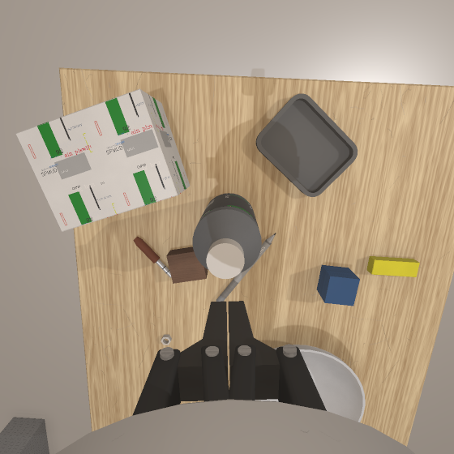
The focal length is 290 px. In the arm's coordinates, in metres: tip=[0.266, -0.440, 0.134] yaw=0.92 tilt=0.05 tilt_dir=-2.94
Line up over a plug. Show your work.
Plug: at (151, 254)
Going straight down, the gripper lands at: (230, 248)
Error right in the image: about -0.107 m
Error up in the image: about -0.056 m
Image right, in the arm's axes = (cos(yaw), sin(yaw)) = (cos(0.92), sin(0.92)) = (0.606, 0.796)
Image up, in the arm's axes = (-sin(yaw), cos(yaw)) = (-0.796, 0.606)
Move = error right * image right + error up * image up = -0.107 * (0.606, 0.796) + (-0.056) * (-0.796, 0.606) = (-0.020, -0.119) m
New position = tip + move = (0.266, -0.440) + (-0.020, -0.119) = (0.246, -0.559) m
Distance to move = sqrt((-0.020)^2 + (-0.119)^2) = 0.121 m
Lined up before the move (within 0.02 m)? 0.121 >= 0.02, so no
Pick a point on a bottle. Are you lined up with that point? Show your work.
Bottle: at (226, 235)
Going straight down, the gripper lands at: (230, 248)
Error right in the image: about -0.004 m
Error up in the image: about 0.005 m
Image right, in the arm's axes = (cos(yaw), sin(yaw)) = (cos(0.92), sin(0.92)) = (0.606, 0.796)
Image up, in the arm's axes = (-sin(yaw), cos(yaw)) = (-0.796, 0.606)
Move = error right * image right + error up * image up = -0.004 * (0.606, 0.796) + 0.005 * (-0.796, 0.606) = (-0.006, 0.000) m
New position = tip + move = (0.266, -0.440) + (-0.006, 0.000) = (0.260, -0.440) m
Distance to move = sqrt((-0.006)^2 + 0.000^2) = 0.006 m
Lined up (within 0.02 m)? 0.006 < 0.02, so yes
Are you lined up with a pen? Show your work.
Pen: at (239, 278)
Going straight down, the gripper lands at: (230, 248)
Error right in the image: about 0.008 m
Error up in the image: about -0.091 m
Image right, in the arm's axes = (cos(yaw), sin(yaw)) = (cos(0.92), sin(0.92)) = (0.606, 0.796)
Image up, in the arm's axes = (-sin(yaw), cos(yaw)) = (-0.796, 0.606)
Move = error right * image right + error up * image up = 0.008 * (0.606, 0.796) + (-0.091) * (-0.796, 0.606) = (0.077, -0.049) m
New position = tip + move = (0.266, -0.440) + (0.077, -0.049) = (0.343, -0.489) m
Distance to move = sqrt(0.077^2 + (-0.049)^2) = 0.091 m
Lined up (within 0.02 m)? 0.091 >= 0.02, so no
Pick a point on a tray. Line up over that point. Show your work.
Tray: at (306, 145)
Going straight down, the gripper lands at: (230, 248)
Error right in the image: about 0.090 m
Error up in the image: about 0.077 m
Image right, in the arm's axes = (cos(yaw), sin(yaw)) = (cos(0.92), sin(0.92)) = (0.606, 0.796)
Image up, in the arm's axes = (-sin(yaw), cos(yaw)) = (-0.796, 0.606)
Move = error right * image right + error up * image up = 0.090 * (0.606, 0.796) + 0.077 * (-0.796, 0.606) = (-0.007, 0.118) m
New position = tip + move = (0.266, -0.440) + (-0.007, 0.118) = (0.259, -0.322) m
Distance to move = sqrt((-0.007)^2 + 0.118^2) = 0.118 m
Lined up before the move (within 0.02 m)? 0.118 >= 0.02, so no
